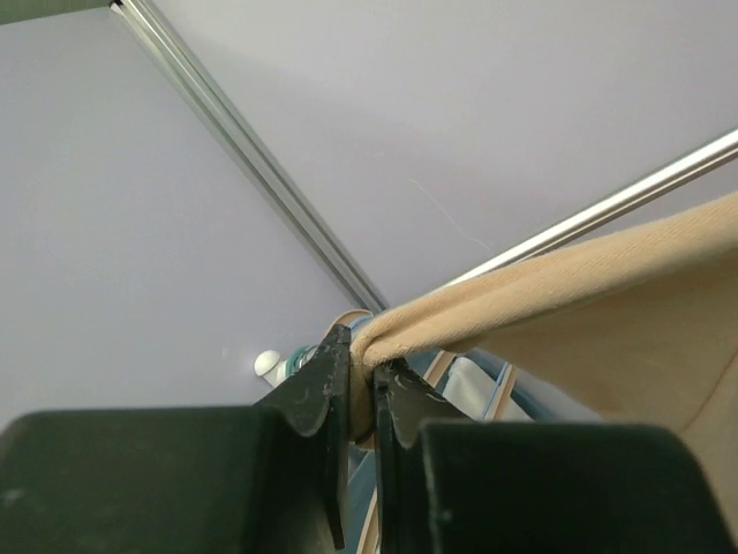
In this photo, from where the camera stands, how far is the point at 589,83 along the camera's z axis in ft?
1.392

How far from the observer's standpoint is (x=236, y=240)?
0.519 meters

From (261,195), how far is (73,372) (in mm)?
302

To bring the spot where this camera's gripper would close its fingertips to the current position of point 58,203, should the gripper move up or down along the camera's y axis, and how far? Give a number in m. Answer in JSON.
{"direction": "up", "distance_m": 0.086}

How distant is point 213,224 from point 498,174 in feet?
1.058

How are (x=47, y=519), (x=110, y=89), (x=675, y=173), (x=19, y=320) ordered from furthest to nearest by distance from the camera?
1. (x=110, y=89)
2. (x=19, y=320)
3. (x=675, y=173)
4. (x=47, y=519)

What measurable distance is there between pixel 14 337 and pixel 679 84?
59.4 centimetres

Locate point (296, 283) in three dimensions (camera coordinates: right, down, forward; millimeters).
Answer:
(-93, 3, 567)

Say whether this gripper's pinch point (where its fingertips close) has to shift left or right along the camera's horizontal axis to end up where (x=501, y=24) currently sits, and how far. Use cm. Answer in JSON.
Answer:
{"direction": "right", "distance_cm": 12.5}

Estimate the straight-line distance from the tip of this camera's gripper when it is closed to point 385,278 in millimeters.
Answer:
478

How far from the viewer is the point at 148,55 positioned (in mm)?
512

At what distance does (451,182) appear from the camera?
52.0cm

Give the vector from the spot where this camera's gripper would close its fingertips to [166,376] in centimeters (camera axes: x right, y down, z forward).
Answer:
(-18.2, 6.7, 25.4)

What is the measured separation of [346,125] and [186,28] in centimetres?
21.3

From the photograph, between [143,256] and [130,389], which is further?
[143,256]

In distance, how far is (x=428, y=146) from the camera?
503 mm

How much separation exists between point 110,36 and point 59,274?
11.27 inches

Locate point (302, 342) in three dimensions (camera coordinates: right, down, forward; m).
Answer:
(-0.081, 0.073, 0.537)

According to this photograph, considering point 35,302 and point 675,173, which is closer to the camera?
point 675,173

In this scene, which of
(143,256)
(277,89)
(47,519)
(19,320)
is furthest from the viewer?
(277,89)

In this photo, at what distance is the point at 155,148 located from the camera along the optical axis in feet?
1.566

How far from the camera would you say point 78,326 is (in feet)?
1.194

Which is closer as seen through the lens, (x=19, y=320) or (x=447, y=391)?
(x=19, y=320)

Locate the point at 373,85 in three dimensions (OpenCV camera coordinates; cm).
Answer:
(0.3, -21.1, 48.4)

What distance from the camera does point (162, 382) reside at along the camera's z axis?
0.399 m

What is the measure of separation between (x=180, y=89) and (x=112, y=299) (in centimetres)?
27.7

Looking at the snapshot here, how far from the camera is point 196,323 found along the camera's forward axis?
44.4 centimetres
